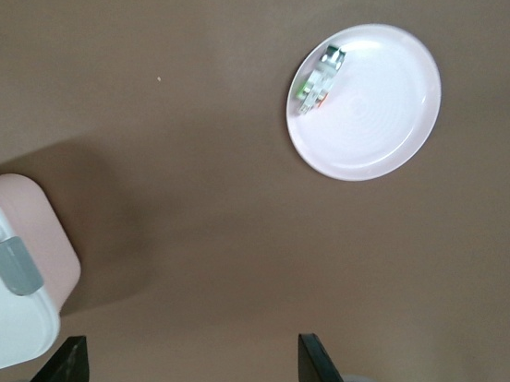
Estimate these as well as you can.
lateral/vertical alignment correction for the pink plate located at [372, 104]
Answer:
About 213 millimetres to the right and 162 millimetres up.
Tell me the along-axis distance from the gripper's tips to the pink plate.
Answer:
307 millimetres along the approach axis.
